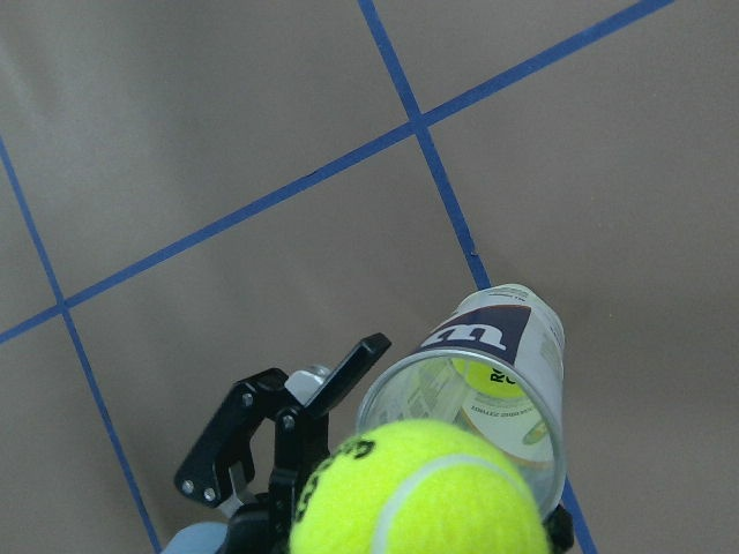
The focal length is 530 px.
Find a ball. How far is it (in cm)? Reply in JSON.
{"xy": [411, 485], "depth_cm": 11.2}
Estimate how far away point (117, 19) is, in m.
0.459
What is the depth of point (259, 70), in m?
0.421
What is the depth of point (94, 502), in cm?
54.1
